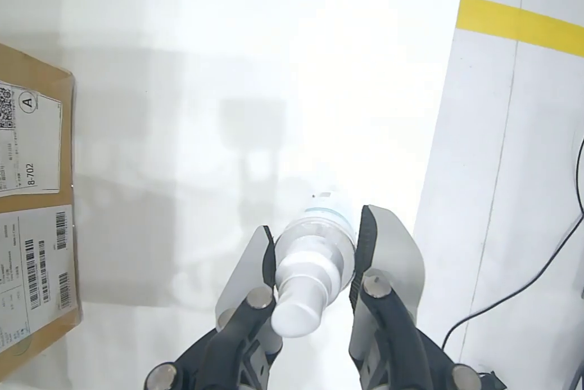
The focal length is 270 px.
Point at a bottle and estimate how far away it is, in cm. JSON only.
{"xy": [303, 285], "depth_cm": 8.6}
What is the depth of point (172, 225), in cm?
25.0
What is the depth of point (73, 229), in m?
0.245
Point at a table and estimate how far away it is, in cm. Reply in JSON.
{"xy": [254, 59], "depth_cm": 22.6}
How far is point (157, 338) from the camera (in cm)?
26.8
